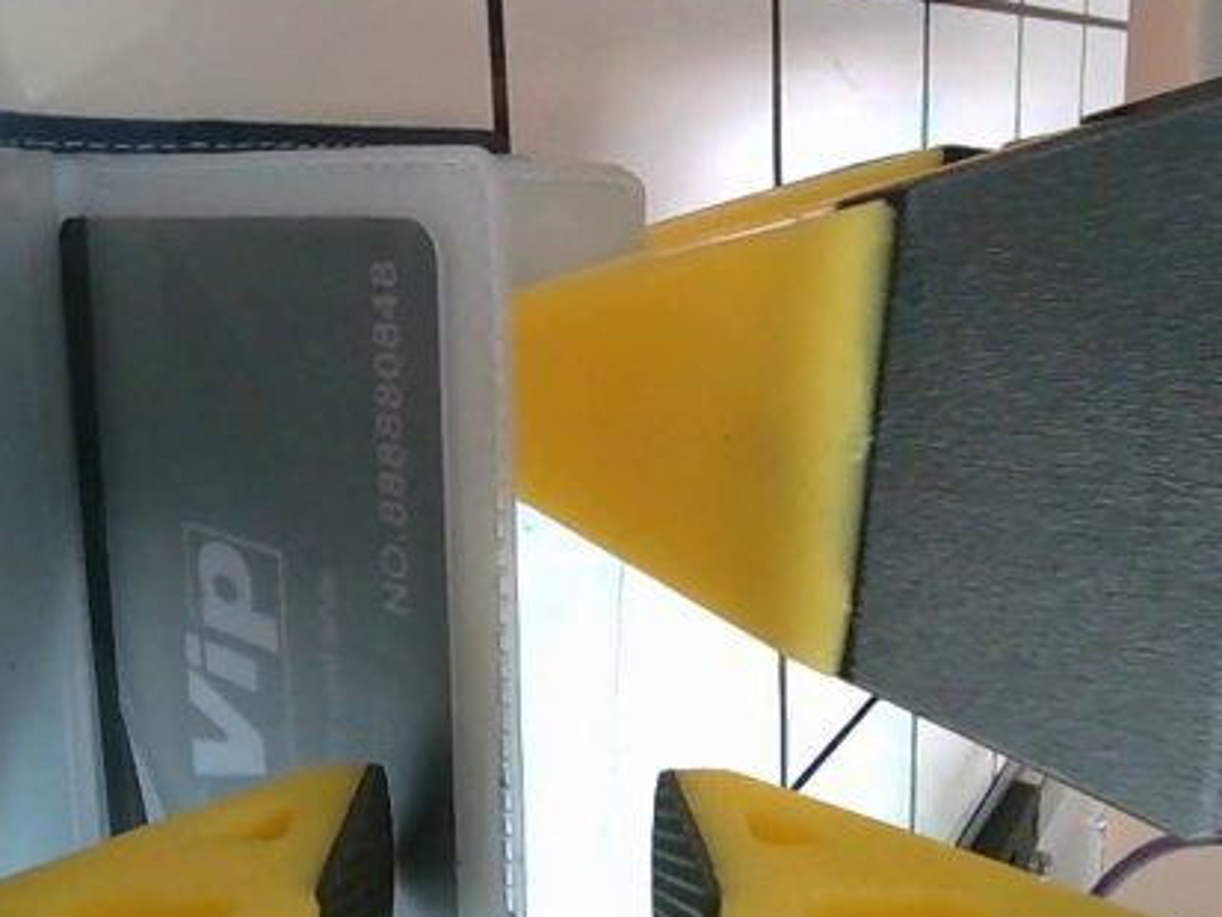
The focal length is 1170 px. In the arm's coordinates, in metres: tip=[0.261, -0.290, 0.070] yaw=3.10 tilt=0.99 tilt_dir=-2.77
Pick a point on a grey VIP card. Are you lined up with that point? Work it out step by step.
Grey VIP card: pixel (264, 536)
Going straight down, the gripper lands at: (523, 820)
Offset right in the picture: about -0.009 m
Offset up in the picture: about 0.023 m
Picture right, in the arm's axes = (cos(yaw), sin(yaw)) = (cos(3.10), sin(3.10)) = (-0.999, 0.042)
Picture up, in the arm's axes = (-sin(yaw), cos(yaw)) = (-0.042, -0.999)
Move = offset right * picture right + offset up * picture up = -0.009 * (-0.999, 0.042) + 0.023 * (-0.042, -0.999) = (0.008, -0.023) m
New position = tip + move = (0.261, -0.290) + (0.008, -0.023) = (0.269, -0.313) m
Length of the move = sqrt(0.008^2 + (-0.023)^2) = 0.024 m
Lined up (within 0.02 m)? 0.024 >= 0.02, so no
